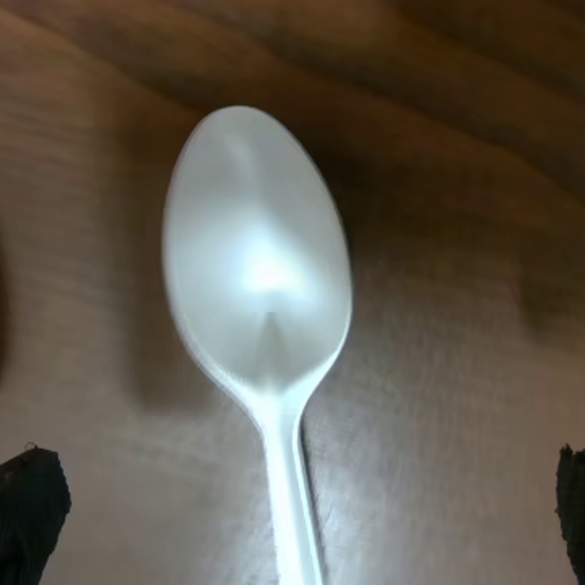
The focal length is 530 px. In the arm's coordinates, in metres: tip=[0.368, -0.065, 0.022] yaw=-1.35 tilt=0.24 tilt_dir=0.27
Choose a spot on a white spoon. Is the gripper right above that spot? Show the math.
White spoon: at (255, 251)
Spot straight below the gripper: (302, 412)
Offset right in the image ~ -0.010 m
Offset up in the image ~ 0.039 m
Image right, in the arm's axes = (cos(yaw), sin(yaw)) = (cos(-1.35), sin(-1.35)) = (0.219, -0.976)
Image up, in the arm's axes = (-sin(yaw), cos(yaw)) = (0.976, 0.219)
Move = offset right * image right + offset up * image up = -0.010 * (0.219, -0.976) + 0.039 * (0.976, 0.219) = (0.036, 0.018) m
New position = tip + move = (0.368, -0.065) + (0.036, 0.018) = (0.404, -0.047) m
Length of the move = sqrt(0.036**2 + 0.018**2) = 0.040 m
Lined up (within 0.02 m)? 0.040 >= 0.02, so no
